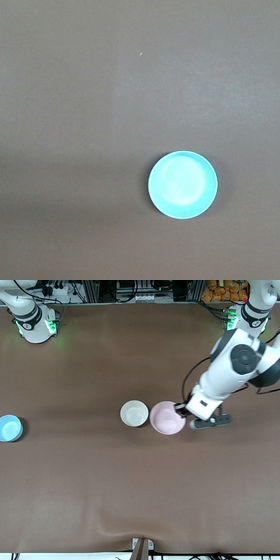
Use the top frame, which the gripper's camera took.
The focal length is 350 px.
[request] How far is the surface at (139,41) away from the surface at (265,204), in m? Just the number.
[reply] 0.378
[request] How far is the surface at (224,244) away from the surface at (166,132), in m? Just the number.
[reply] 0.242
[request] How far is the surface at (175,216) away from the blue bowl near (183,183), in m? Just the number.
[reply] 0.061
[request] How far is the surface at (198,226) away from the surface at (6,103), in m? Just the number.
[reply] 0.421
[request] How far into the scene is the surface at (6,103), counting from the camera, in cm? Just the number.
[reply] 64.8
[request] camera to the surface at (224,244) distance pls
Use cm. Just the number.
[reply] 63.4
